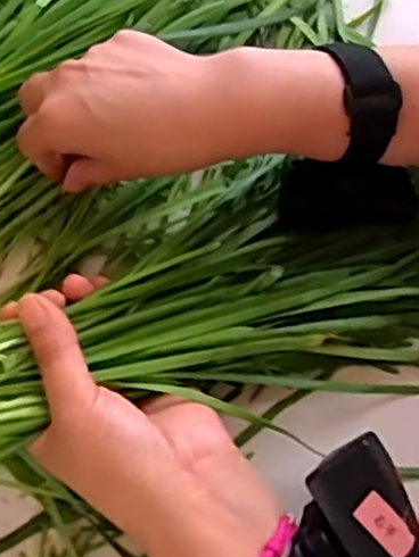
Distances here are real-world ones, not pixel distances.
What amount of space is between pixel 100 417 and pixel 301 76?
0.553 ft

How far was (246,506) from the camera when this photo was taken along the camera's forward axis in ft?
0.983

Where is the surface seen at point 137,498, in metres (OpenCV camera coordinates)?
(-0.026, 0.081, 0.292)

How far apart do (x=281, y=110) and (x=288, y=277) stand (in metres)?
0.083

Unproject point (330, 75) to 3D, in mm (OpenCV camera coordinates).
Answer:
(56, -94, 314)

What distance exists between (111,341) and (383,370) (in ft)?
0.448

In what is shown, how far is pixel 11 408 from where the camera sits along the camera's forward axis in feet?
1.032

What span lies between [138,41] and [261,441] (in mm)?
204

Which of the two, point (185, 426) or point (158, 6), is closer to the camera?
point (185, 426)

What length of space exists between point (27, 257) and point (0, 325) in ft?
0.253

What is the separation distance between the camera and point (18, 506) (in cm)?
36.3

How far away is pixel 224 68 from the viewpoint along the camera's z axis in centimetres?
31.6

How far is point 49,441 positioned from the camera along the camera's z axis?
1.051 feet

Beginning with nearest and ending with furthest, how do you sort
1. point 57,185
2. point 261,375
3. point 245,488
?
point 245,488
point 261,375
point 57,185

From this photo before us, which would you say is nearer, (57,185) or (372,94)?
(372,94)

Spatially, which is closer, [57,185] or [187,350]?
[187,350]

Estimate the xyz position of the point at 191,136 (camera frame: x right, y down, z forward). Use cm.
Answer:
(-0.8, -6.4, 31.7)

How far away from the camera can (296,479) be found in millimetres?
352

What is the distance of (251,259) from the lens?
0.352 metres

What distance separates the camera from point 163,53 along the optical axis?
33.2 centimetres

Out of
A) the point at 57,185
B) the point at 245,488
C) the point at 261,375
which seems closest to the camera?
the point at 245,488

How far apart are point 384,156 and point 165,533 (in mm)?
189

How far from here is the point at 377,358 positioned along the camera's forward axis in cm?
35.6
